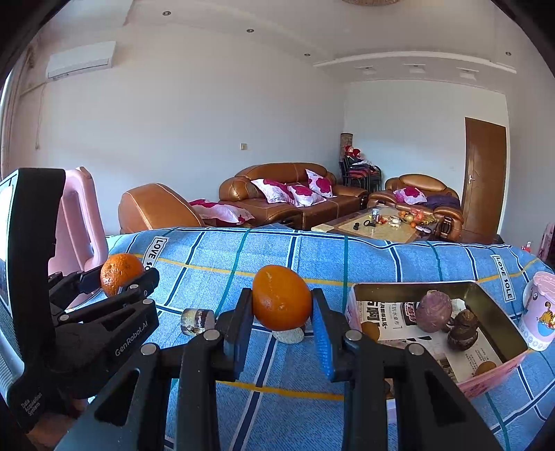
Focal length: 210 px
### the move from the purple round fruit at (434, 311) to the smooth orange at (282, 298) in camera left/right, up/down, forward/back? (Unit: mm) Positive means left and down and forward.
(166, -49, -73)

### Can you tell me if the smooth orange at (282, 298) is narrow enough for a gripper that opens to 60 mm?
yep

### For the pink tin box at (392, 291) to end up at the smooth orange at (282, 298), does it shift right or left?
left

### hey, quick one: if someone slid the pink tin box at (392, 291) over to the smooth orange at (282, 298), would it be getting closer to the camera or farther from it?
closer

